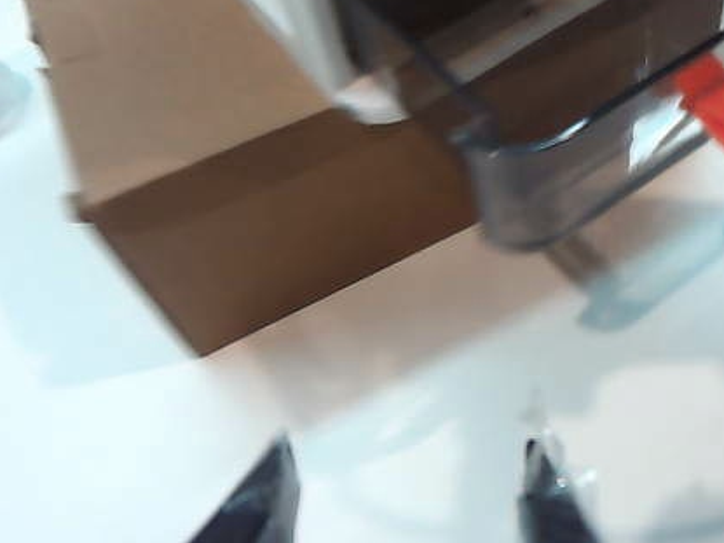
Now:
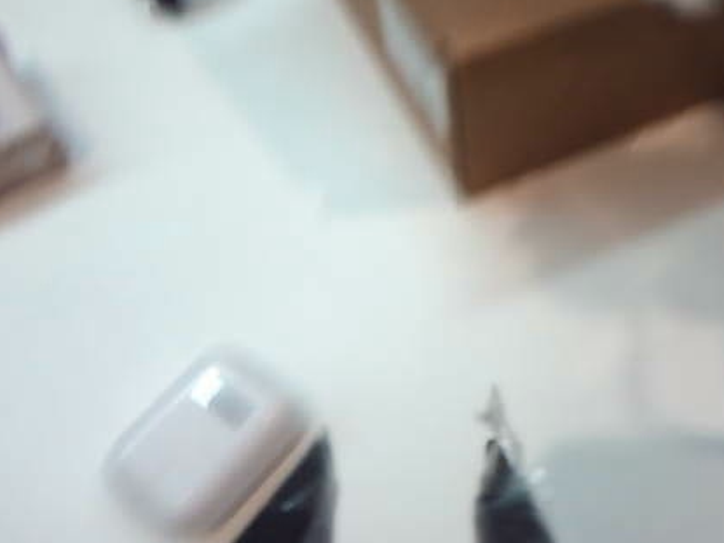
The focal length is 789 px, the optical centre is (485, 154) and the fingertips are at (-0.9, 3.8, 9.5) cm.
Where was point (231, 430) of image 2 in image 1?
out of view
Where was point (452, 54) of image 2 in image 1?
[88, 210]
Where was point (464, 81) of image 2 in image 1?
[115, 235]
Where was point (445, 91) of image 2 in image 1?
[109, 247]
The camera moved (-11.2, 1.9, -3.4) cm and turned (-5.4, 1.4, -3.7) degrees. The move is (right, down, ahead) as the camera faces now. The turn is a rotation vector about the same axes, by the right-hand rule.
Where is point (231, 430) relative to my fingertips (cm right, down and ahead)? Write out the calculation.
In image 1: out of view, so can't triangulate
Depth ~ 25.8 cm
Right of the camera = (x - centre x) * depth / focal length = (231 - 485) * 25.8 / 789 = -8.3 cm
Down from the camera = (y - centre y) * depth / focal length = (430 - 154) * 25.8 / 789 = 9.0 cm
From the fingertips = (right, down, depth) - fingertips = (-8.3, 9.0, 25.8) - (-0.9, 3.8, 9.5) = (-7.4, 5.2, 16.3) cm
Between the fingers? no
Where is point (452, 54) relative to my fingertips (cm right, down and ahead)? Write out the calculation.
In image 1: (88, 210)
Lens distortion: small
With the camera's turn undone = (88, 210) rotated by (5.4, -1.4, 3.7) degrees = (63, 109)
Parallax in x = 63 - 452 = -389 px
Pixels from centre = 63 - 485 = -422 px
Depth = (focal length * move right - pixels from centre * move ahead) / parallax = (789 * (-11.2) - (-422) * (-3.4)) / (-389) = (-8836.8 - 1434.8) / (-389) = -10271.6 / (-389) = 26.4 cm
Right of the camera = (x - centre x) * depth / focal length = (452 - 485) * 26.4 / 789 = -1.1 cm
Down from the camera = (y - centre y) * depth / focal length = (54 - 154) * 26.4 / 789 = -3.3 cm
From the fingertips = (right, down, depth) - fingertips = (-1.1, -3.3, 26.4) - (-0.9, 3.8, 9.5) = (-0.2, -7.1, 16.9) cm
Between the fingers? no
